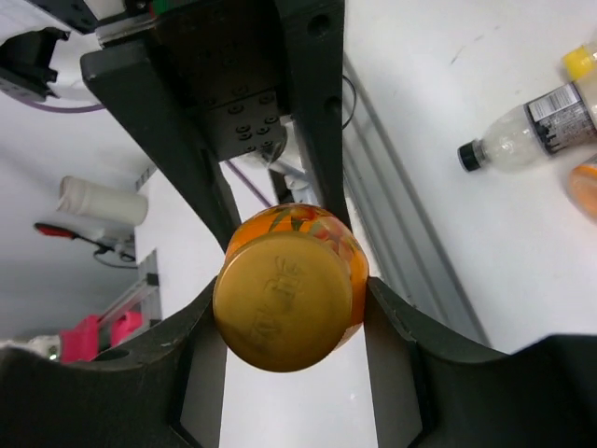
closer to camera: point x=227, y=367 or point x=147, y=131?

point x=147, y=131

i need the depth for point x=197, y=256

71.9cm

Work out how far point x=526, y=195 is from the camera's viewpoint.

36.4cm

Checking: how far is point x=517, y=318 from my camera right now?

34.8cm

